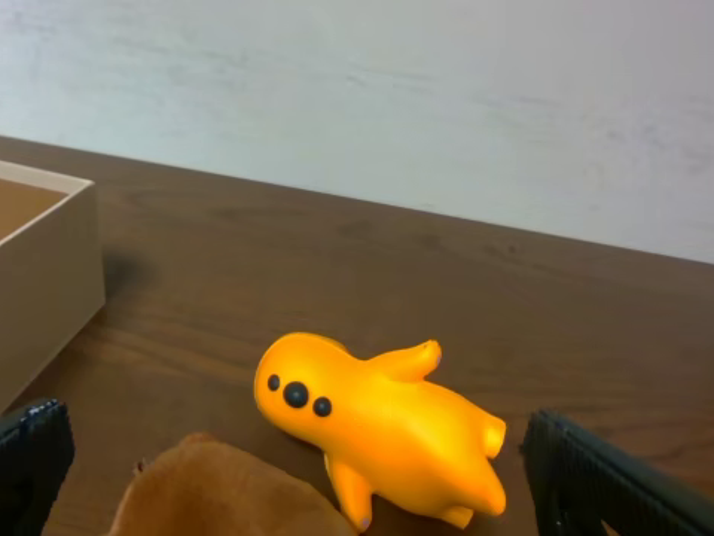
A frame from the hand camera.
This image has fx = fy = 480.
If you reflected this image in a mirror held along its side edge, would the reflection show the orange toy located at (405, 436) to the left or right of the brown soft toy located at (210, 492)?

left

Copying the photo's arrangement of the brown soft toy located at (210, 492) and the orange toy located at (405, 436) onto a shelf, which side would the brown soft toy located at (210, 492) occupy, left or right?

left

